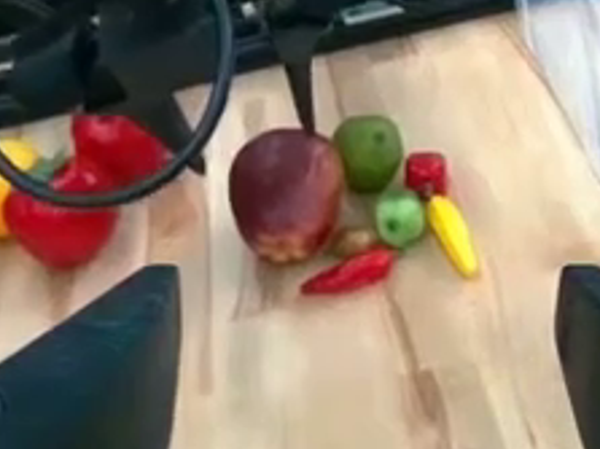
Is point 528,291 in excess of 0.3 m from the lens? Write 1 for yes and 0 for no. 1
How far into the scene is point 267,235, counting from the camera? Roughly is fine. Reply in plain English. I'd say 0.49 m.
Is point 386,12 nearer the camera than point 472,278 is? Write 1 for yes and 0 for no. 0
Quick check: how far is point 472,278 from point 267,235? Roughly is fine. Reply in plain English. Estimated: 0.11 m.
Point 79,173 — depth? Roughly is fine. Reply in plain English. I'd estimate 0.54 m.
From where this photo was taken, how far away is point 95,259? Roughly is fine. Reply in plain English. I'd estimate 0.56 m.
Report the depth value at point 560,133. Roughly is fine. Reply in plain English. The depth is 0.56 m.
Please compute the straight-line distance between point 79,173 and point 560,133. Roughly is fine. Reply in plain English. Close to 0.31 m.
